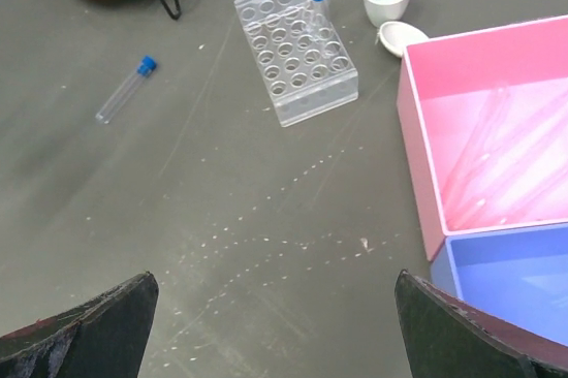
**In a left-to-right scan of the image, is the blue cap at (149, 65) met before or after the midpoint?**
before

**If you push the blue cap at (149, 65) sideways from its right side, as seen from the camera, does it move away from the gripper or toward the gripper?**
away from the gripper

